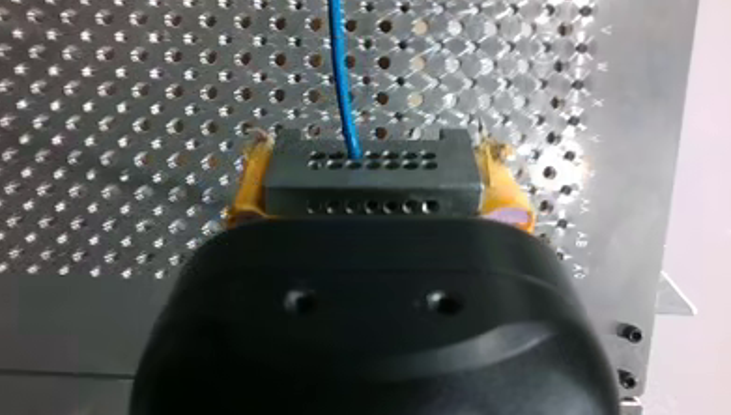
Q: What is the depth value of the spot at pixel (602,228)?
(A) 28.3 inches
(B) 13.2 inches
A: B
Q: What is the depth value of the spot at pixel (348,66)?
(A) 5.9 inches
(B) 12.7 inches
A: B
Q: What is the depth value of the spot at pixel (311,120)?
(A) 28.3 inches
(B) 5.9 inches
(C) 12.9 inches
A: C
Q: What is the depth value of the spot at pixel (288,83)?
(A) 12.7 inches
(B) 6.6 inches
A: A
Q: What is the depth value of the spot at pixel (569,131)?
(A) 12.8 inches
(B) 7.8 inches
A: A
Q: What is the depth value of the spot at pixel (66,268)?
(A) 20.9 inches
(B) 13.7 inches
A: B
